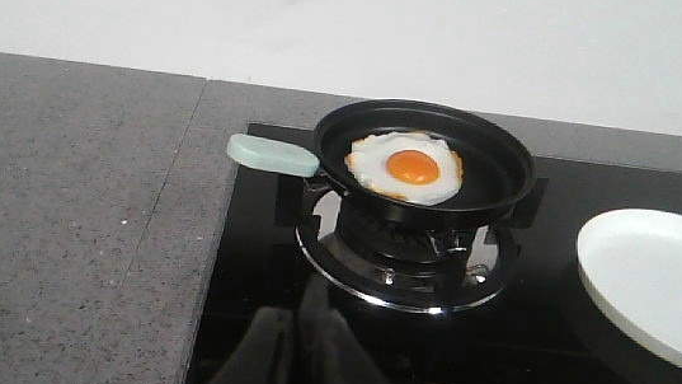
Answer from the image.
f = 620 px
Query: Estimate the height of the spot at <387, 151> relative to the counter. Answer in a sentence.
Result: It's 78 mm up.
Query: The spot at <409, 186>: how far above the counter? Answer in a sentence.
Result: It's 78 mm up.
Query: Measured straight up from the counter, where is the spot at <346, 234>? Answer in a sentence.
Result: Its height is 25 mm.
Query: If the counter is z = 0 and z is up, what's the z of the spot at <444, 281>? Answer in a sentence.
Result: Its height is 18 mm.
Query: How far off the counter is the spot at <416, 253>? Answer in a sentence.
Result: Its height is 33 mm.
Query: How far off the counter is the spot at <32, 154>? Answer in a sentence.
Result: It's 0 mm up.
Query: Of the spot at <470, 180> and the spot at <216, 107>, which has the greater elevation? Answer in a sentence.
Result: It's the spot at <470, 180>.
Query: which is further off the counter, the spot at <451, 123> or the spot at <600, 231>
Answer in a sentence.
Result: The spot at <451, 123> is higher.
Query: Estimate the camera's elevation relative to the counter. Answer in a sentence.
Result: It's 319 mm up.
